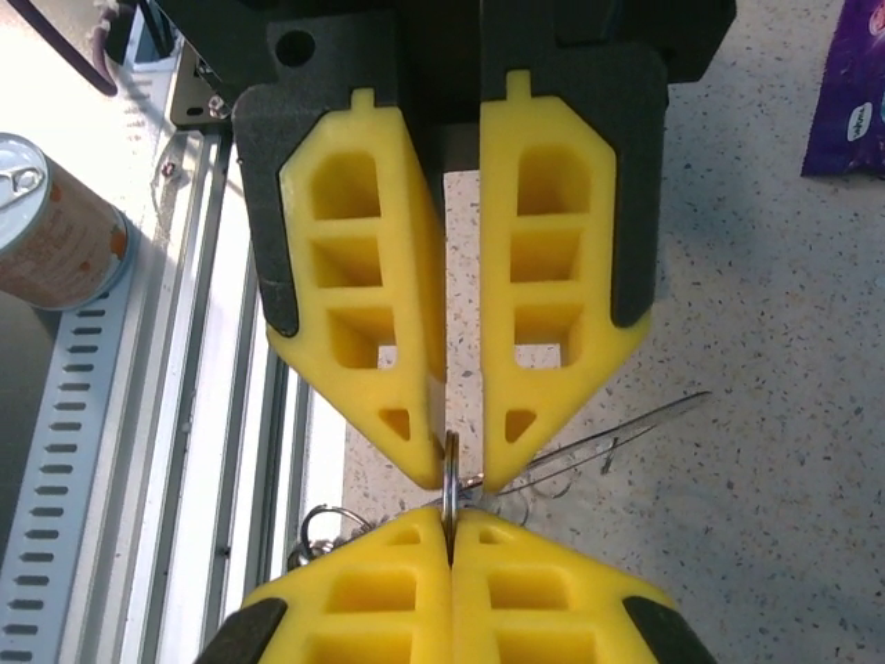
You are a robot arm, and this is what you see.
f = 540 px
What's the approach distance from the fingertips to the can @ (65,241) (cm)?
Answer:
20.0cm
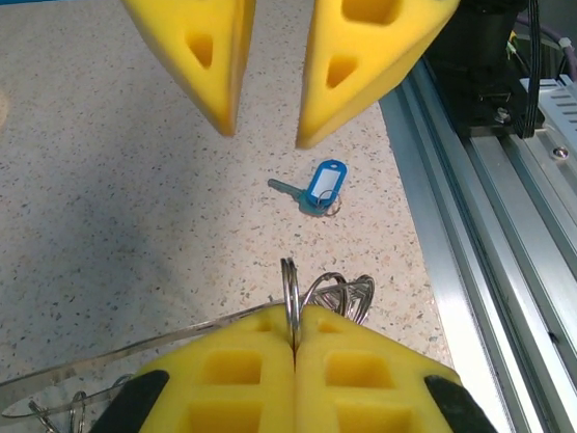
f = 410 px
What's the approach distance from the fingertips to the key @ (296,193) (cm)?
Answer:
19.4cm
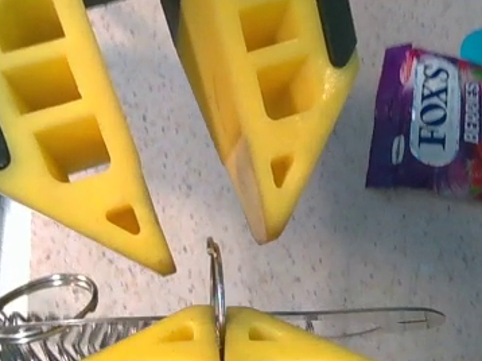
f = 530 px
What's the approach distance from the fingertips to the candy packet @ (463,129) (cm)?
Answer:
29.5cm
